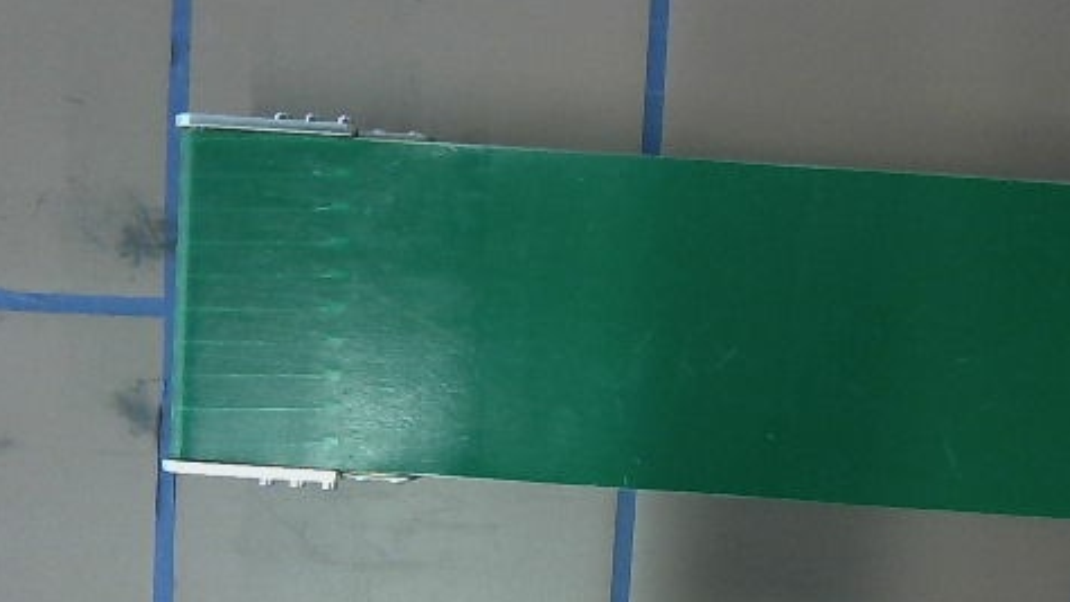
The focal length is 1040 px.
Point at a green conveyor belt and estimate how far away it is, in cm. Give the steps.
Pixel: (940, 341)
Edges: (742, 494), (762, 165)
Span in the image = sqrt((762 - 742)^2 + (494 - 165)^2) = 330 px
Physical span: about 14.6 cm
Depth = focal length * physical span / span in the image = 1040 * 14.6 / 330 = 46.0 cm
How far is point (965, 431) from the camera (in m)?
0.468
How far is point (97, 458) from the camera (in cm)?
54.7
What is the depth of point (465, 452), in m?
0.473
